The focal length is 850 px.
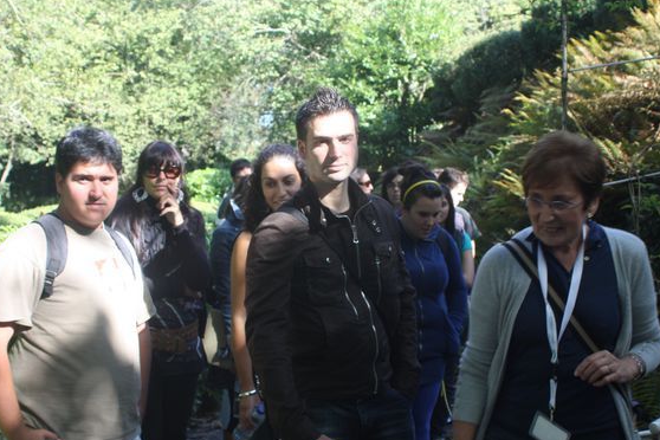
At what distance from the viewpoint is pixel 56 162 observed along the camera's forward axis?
11.1 ft

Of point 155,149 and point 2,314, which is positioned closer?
point 2,314

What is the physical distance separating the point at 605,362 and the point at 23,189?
43.9 meters

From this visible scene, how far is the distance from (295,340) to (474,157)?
387 inches

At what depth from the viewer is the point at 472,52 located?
16.4 m

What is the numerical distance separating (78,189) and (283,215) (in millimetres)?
861

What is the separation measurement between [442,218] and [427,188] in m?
0.24

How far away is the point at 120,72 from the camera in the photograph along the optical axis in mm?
36706

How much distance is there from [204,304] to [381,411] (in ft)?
7.15

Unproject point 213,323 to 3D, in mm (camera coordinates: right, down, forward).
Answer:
(-733, 651, 5331)

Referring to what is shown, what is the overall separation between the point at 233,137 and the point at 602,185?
3388 cm

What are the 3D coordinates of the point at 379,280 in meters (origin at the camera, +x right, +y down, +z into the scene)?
(0.19, 0.23, 3.22)

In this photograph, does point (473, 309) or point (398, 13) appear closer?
point (473, 309)

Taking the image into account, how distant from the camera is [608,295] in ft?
9.16

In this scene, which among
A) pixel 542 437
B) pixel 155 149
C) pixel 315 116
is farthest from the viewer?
pixel 155 149

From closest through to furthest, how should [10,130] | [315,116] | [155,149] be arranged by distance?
[315,116]
[155,149]
[10,130]

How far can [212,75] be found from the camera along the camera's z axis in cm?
3652

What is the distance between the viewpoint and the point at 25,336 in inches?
123

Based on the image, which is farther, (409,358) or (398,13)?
(398,13)

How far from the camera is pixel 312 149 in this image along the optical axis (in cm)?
322

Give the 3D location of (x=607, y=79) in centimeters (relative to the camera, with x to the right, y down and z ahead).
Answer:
(293, -148, 896)

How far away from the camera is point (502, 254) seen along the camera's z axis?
2.89m

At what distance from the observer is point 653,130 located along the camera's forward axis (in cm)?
822
